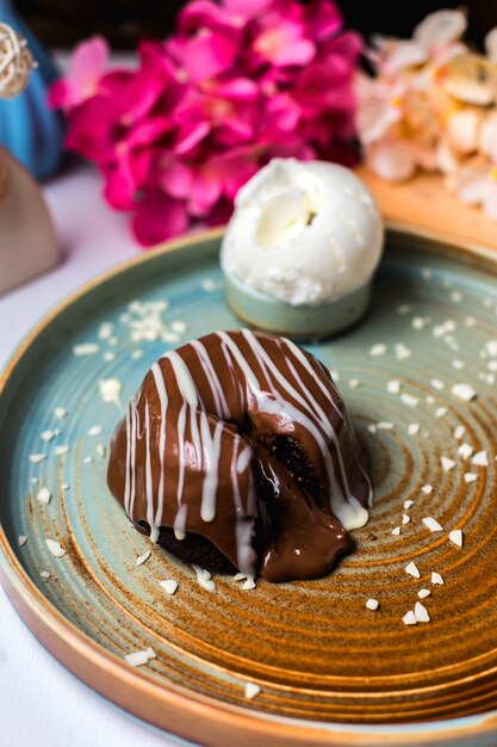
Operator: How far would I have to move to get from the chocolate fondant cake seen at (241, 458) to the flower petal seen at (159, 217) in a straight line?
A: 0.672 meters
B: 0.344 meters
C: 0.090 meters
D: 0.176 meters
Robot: D
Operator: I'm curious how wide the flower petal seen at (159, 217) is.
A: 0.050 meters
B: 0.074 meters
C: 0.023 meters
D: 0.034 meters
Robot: C
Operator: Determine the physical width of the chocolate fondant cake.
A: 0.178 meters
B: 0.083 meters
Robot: B
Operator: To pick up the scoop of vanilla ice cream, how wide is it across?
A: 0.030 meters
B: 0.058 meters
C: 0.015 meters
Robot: B
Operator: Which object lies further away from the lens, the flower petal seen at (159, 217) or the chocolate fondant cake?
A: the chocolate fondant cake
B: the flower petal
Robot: B
